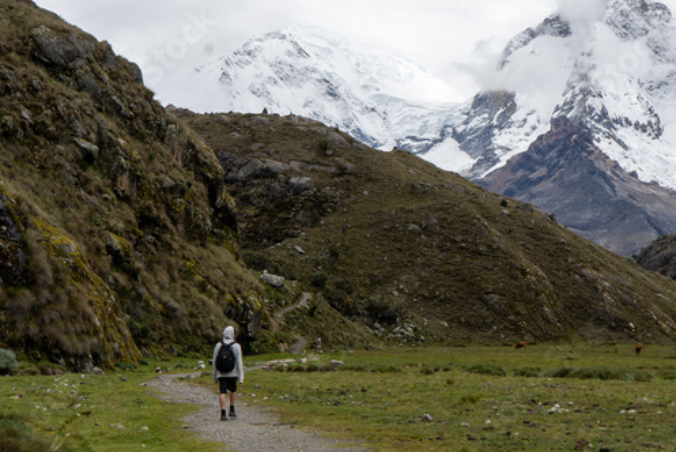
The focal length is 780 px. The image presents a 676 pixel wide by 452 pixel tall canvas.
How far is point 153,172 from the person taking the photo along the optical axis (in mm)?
66023

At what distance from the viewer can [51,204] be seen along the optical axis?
1993 inches

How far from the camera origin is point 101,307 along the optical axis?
149ft

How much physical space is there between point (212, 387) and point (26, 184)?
20634 millimetres

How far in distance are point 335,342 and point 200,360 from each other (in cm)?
2388

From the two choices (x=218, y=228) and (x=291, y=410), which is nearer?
(x=291, y=410)

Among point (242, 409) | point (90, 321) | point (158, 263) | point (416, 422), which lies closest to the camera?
point (416, 422)

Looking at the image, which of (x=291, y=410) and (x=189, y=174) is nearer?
(x=291, y=410)

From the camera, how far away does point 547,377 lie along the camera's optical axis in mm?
43278

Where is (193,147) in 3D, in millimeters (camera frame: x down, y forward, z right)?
(-7689, 77060, -13640)

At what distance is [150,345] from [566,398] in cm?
2905

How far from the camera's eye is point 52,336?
4015 cm

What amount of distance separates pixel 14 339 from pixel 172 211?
1084 inches

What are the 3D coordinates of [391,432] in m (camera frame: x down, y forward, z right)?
(5.98, 23.65, 1.64)

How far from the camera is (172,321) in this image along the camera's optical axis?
55.5 meters

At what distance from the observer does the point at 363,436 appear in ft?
76.9

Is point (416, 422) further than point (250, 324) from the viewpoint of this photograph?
No

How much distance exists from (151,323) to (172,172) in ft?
61.4

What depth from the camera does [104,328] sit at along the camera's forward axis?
44.2 metres

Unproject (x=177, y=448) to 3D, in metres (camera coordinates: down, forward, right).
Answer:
(5.49, 20.96, -3.91)

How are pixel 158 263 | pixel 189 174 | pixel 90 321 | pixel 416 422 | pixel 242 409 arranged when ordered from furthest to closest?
pixel 189 174 → pixel 158 263 → pixel 90 321 → pixel 242 409 → pixel 416 422

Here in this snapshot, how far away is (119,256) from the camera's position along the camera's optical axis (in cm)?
5359

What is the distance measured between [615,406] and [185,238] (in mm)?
43551
